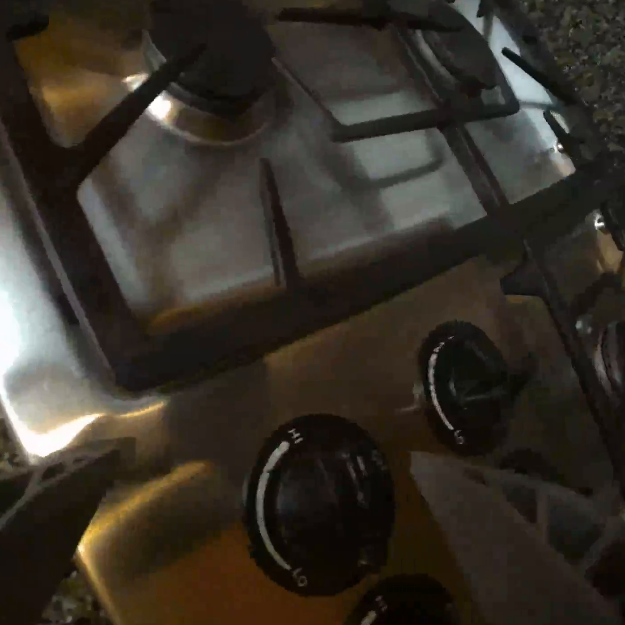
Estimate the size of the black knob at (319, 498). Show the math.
Real span ≈ 6.8 cm
Edges: (319, 414), (319, 596)
Span in the image = 596 - 414 = 182 px
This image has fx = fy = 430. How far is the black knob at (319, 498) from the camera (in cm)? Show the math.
Depth = focal length × real span / span in the image = 430 × 6.8 / 182 = 16.1 cm
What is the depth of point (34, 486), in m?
0.082
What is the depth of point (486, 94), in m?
0.294
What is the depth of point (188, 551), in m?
0.142
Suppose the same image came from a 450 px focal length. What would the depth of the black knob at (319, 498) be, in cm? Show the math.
Depth = focal length × real span / span in the image = 450 × 6.8 / 182 = 16.8 cm
